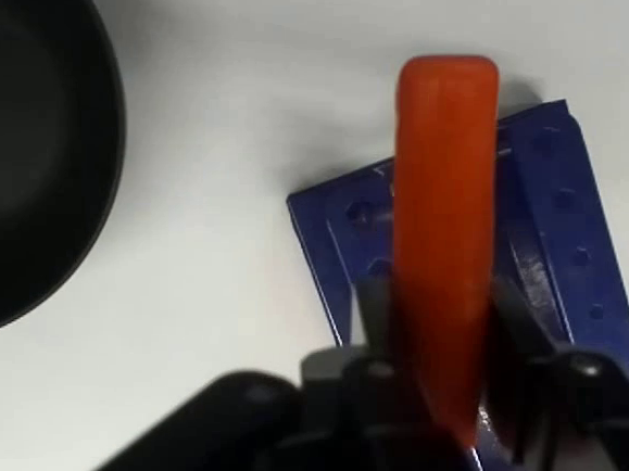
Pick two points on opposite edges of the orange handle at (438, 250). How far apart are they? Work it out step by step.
True size ≈ 1.8 cm
Endpoints: (393, 249), (492, 252)
Size in pixels = √((492 − 393)² + (252 − 249)²) = 99 px
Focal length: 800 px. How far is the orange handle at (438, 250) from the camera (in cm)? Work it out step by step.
Distance from the camera = focal length × true size ÷ size in pixels = 800 × 1.8 ÷ 99 = 14.5 cm
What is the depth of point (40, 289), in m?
0.340
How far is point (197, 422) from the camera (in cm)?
10.9
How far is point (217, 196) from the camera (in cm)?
38.7
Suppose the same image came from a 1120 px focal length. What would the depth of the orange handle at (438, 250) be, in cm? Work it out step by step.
Distance from the camera = focal length × true size ÷ size in pixels = 1120 × 1.8 ÷ 99 = 20.4 cm
